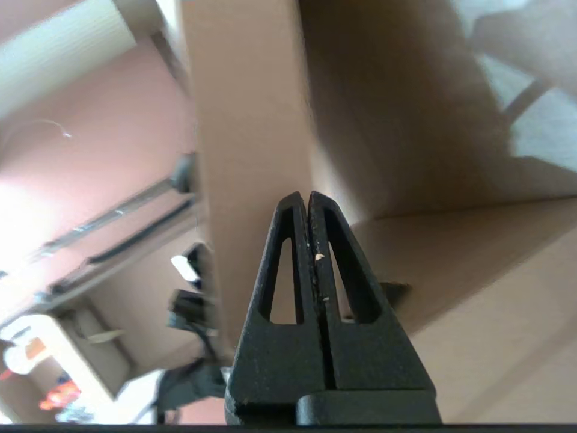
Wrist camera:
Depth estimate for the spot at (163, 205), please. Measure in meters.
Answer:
1.40
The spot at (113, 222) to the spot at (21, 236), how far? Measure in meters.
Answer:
0.33
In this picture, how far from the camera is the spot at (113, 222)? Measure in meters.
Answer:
1.38
